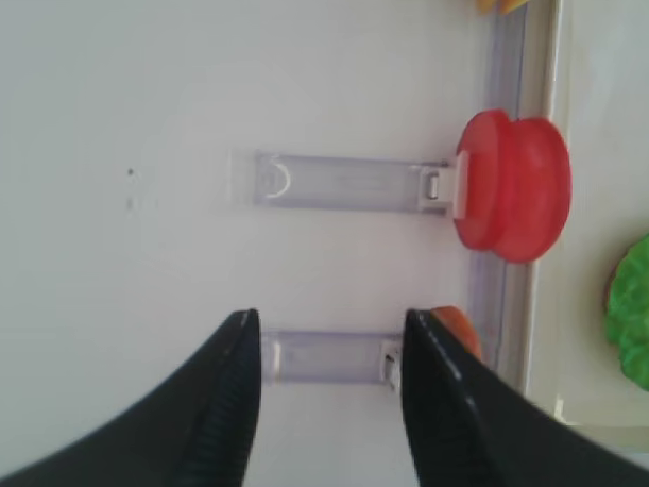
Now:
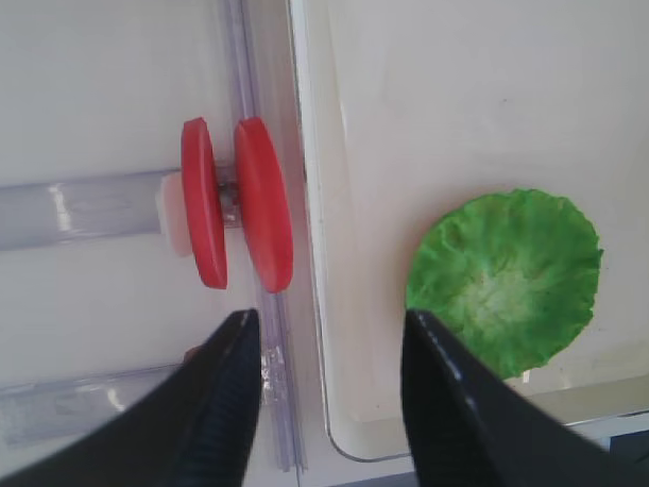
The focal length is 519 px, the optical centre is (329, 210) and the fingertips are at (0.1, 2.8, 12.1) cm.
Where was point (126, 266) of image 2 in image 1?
[378, 237]
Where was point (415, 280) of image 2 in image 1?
[619, 286]
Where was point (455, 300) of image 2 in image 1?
out of view
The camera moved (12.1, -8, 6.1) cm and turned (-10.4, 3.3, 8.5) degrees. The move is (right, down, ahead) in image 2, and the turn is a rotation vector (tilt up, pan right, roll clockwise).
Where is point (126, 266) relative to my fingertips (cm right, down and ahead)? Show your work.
In image 1: (378, 237)
Lens distortion: small
With the camera's turn undone = (378, 237) rotated by (10.4, -3.3, -8.5) degrees = (345, 137)
Disparity in x = 345 - 126 = 219 px
Pixels from centre = 345 - 329 = 16 px
Depth = (focal length * move right - pixels from centre * move ahead) / disparity = (519 * 12.1 - 16 * 6.1) / 219 = (6279.9 - 97.6) / 219 = 6182.3 / 219 = 28.2 cm
Right of the camera = (x - centre x) * depth / focal length = (126 - 329) * 28.2 / 519 = -11.0 cm
Down from the camera = (y - centre y) * depth / focal length = (266 - 210) * 28.2 / 519 = 3.0 cm
Offset = (right, down, depth) - fingertips = (-11.0, 3.0, 28.2) - (0.1, 2.8, 12.1) = (-11.1, 0.2, 16.1) cm
Between the fingers? no
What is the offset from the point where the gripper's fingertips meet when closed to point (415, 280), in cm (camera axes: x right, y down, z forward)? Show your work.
In image 1: (619, 286)
Lens distortion: small
With the camera's turn undone = (619, 286) rotated by (10.4, -3.3, -8.5) degrees = (581, 151)
Disparity in x = 581 - 415 = 166 px
Pixels from centre = 581 - 329 = 252 px
Depth = (focal length * move right - pixels from centre * move ahead) / disparity = (519 * 12.1 - 252 * 6.1) / 166 = (6279.9 - 1537.2) / 166 = 4742.7 / 166 = 28.6 cm
Right of the camera = (x - centre x) * depth / focal length = (415 - 329) * 28.6 / 519 = 4.7 cm
Down from the camera = (y - centre y) * depth / focal length = (280 - 210) * 28.6 / 519 = 3.9 cm
Offset = (right, down, depth) - fingertips = (4.7, 3.9, 28.6) - (0.1, 2.8, 12.1) = (4.6, 1.1, 16.5) cm
Between the fingers? no
